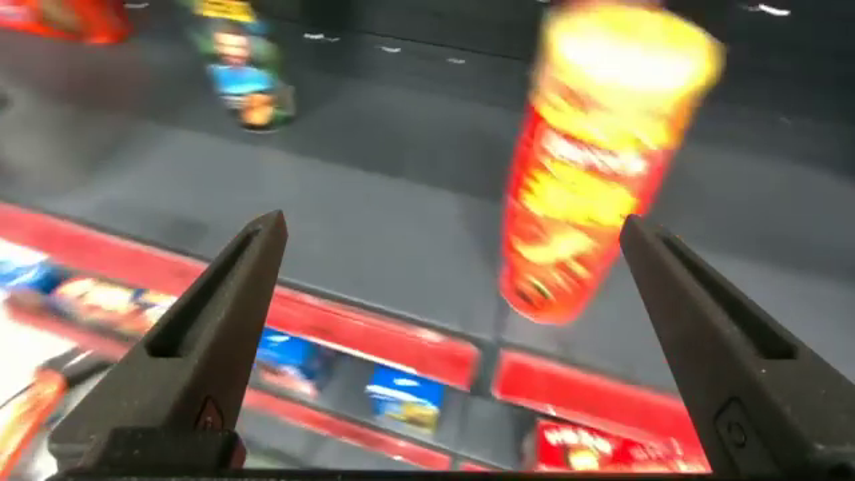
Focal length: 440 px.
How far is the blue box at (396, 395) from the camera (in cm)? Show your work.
True size ≈ 9.8 cm
Edges: (366, 386), (439, 408)
Apparent size = √((439 - 366)² + (408 - 386)²) = 76 px
Depth = focal length · true size / apparent size = 440 · 9.8 / 76 = 56.7 cm
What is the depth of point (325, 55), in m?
0.52
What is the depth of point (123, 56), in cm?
52.5
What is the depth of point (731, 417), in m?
0.08
